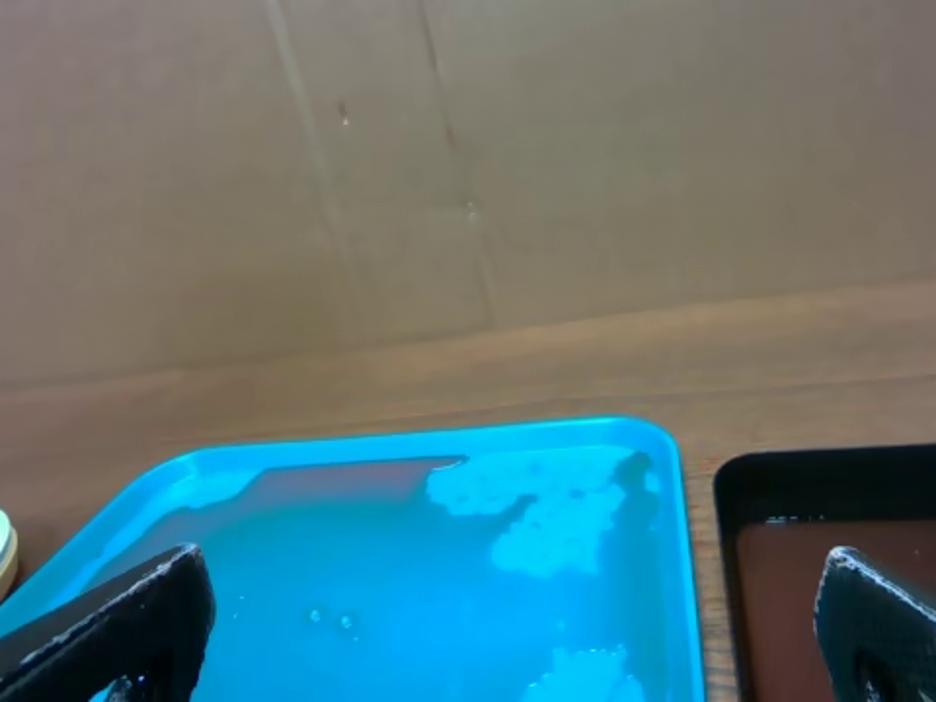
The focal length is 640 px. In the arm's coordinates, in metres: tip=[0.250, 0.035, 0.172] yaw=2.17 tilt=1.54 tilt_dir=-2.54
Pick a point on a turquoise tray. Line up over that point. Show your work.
Turquoise tray: at (445, 564)
Where the gripper would land: below the image
Offset right in the image ~ -0.077 m
Offset up in the image ~ 0.197 m
Image right, in the arm's axes = (cos(yaw), sin(yaw)) = (cos(2.17), sin(2.17)) = (-0.564, 0.826)
Image up, in the arm's axes = (-sin(yaw), cos(yaw)) = (-0.826, -0.564)
Move = offset right * image right + offset up * image up = -0.077 * (-0.564, 0.826) + 0.197 * (-0.826, -0.564) = (-0.119, -0.175) m
Target = tip + move = (0.250, 0.035) + (-0.119, -0.175) = (0.131, -0.140) m
Distance to move = sqrt((-0.119)**2 + (-0.175)**2) = 0.212 m
Lined up to begin with (within 0.02 m)? 0.212 >= 0.02, so no
